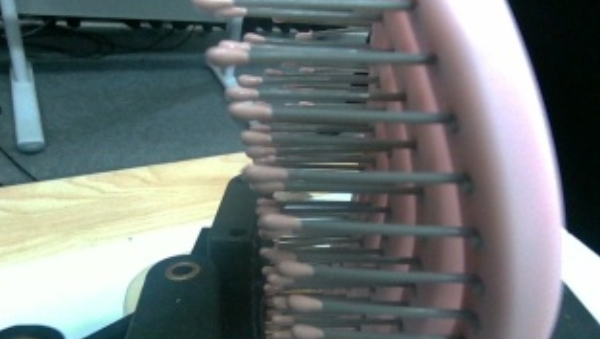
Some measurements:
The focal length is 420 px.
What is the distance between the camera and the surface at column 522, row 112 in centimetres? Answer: Roughly 4.9 centimetres
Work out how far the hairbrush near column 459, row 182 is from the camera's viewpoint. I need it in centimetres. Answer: Roughly 5.3 centimetres
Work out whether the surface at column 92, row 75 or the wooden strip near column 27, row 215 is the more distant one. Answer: The surface at column 92, row 75
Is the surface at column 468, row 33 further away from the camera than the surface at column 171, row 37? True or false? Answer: False
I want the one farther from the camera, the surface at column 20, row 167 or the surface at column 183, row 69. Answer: The surface at column 183, row 69
